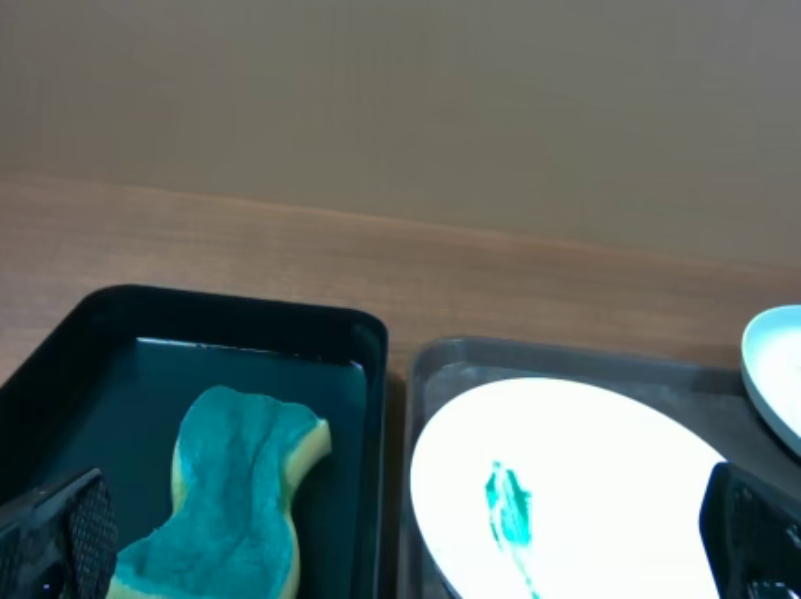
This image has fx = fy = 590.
Q1. Estimate the sideways and vertical offset of the sponge from the gripper's line of sight. Give it in inches. Reply in plain English.
A1. To aim the arm at the sponge, jog it 2.9 inches left and 4.8 inches down.

Q2. How far are you from the black tray at (148, 343)? Measure from the fingertips. Give it in inches. Reply in plain English.
A2. From the fingertips, the distance to the black tray at (148, 343) comes to 13.0 inches.

Q3. The plate at (560, 476) sits on which side of the fingers, left or right? Reply in plain English.
A3. For alignment with the plate at (560, 476), the direction of travel is right.

Q4. How far forward until the jaws are level with the sponge in inches? Reply in plain English.
A4. Looking down the gripper's axis, the fingertips are behind the sponge by 3.4 inches.

Q5. The plate at (560, 476) is how far from the camera in inches? Reply in plain English.
A5. The z-distance from the camera to the plate at (560, 476) is 12.8 inches.

